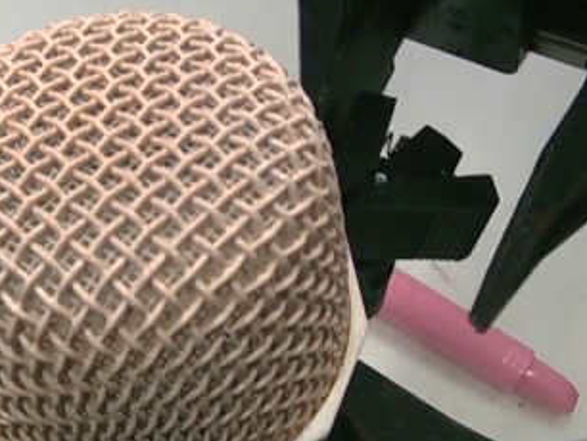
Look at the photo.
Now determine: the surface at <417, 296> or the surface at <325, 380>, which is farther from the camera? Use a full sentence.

Comparing the surface at <325, 380> and the surface at <417, 296>, the more distant object is the surface at <417, 296>.

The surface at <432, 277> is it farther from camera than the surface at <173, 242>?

yep

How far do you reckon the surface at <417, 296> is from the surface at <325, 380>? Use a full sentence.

The distance of the surface at <417, 296> from the surface at <325, 380> is about 42.7 cm.

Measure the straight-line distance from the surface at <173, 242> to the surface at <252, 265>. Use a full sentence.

Going straight from the surface at <173, 242> to the surface at <252, 265> covers 0.8 cm.

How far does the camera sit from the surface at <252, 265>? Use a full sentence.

The depth of the surface at <252, 265> is 6.7 cm.

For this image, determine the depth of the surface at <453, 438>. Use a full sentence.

The surface at <453, 438> is at a depth of 8.2 cm.

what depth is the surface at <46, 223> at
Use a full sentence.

In this image, the depth of the surface at <46, 223> is roughly 6.3 cm.

